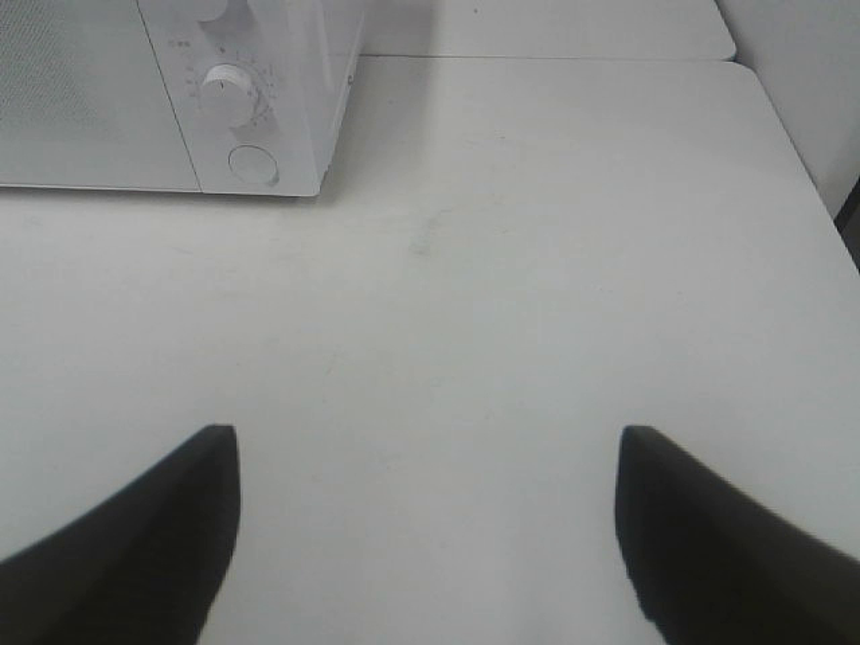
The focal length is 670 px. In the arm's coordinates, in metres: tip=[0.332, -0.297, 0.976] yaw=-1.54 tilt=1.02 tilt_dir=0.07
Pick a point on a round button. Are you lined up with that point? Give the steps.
Round button: pixel (251, 164)
Going straight down, the gripper lands: below the image
Offset right in the image ≈ -0.142 m
Offset up in the image ≈ 0.342 m
Image right, in the arm's axes = (cos(yaw), sin(yaw)) = (cos(-1.54), sin(-1.54)) = (0.031, -1.000)
Image up, in the arm's axes = (-sin(yaw), cos(yaw)) = (1.000, 0.031)
Move = offset right * image right + offset up * image up = -0.142 * (0.031, -1.000) + 0.342 * (1.000, 0.031) = (0.338, 0.153) m
Target = tip + move = (0.332, -0.297) + (0.338, 0.153) = (0.670, -0.144) m
Length of the move = sqrt(0.338^2 + 0.153^2) = 0.371 m
Lined up (within 0.02 m)? 0.371 >= 0.02, so no
